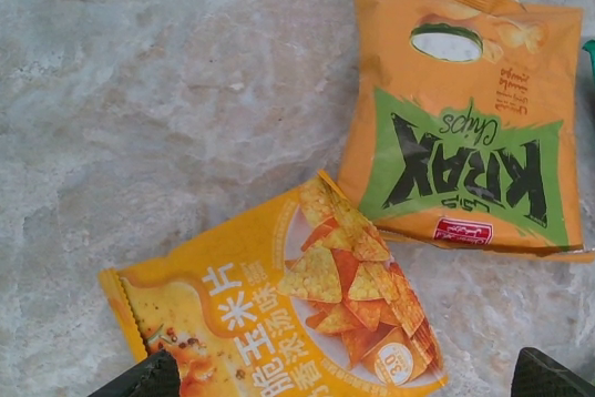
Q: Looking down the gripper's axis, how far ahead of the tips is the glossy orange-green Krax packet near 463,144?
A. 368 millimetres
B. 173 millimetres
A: B
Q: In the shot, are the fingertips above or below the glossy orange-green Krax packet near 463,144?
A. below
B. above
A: A
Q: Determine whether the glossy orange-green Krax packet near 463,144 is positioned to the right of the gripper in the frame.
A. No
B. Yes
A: B
